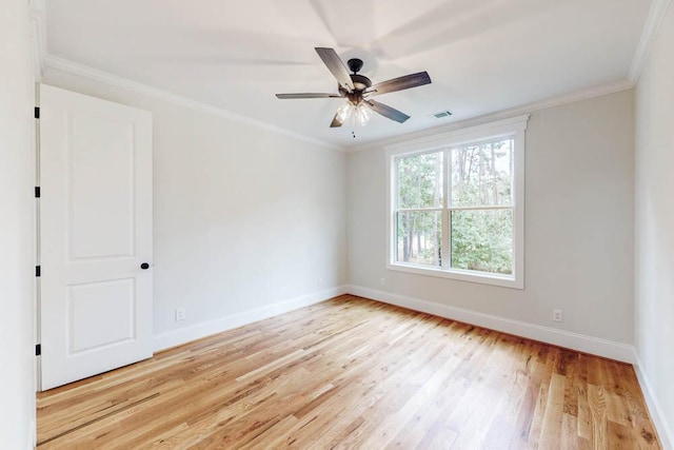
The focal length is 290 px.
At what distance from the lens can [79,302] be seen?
2357mm

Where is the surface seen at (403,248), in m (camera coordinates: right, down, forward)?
(1.04, 0.36, 4.50)

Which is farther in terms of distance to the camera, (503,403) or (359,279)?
(359,279)

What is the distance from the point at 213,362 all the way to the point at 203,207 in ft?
5.32

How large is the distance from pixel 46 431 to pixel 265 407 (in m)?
1.34

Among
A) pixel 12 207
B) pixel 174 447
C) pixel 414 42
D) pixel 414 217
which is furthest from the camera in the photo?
pixel 414 217

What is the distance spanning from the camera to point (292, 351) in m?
2.92

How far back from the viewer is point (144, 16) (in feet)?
6.12

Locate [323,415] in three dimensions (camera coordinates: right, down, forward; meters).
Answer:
(-0.09, 1.31, 1.98)

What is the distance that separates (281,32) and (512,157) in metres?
2.90

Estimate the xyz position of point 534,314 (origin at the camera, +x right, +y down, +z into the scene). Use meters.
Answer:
(2.19, 0.99, 3.20)

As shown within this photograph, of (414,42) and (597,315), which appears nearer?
(414,42)

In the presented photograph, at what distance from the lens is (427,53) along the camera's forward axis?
7.35 feet

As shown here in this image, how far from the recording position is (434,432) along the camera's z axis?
1838mm

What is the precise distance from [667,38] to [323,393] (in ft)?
10.6

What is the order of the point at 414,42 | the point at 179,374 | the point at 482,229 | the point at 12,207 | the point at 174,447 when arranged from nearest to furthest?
the point at 12,207
the point at 174,447
the point at 414,42
the point at 179,374
the point at 482,229

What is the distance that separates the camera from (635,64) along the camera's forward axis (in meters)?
2.34

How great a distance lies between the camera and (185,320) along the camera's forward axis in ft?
10.2

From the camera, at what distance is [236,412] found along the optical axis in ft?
6.61

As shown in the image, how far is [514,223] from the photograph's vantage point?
3365 mm

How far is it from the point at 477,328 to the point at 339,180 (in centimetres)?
300

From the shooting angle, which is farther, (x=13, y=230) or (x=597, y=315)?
(x=597, y=315)

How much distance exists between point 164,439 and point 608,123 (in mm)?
4417
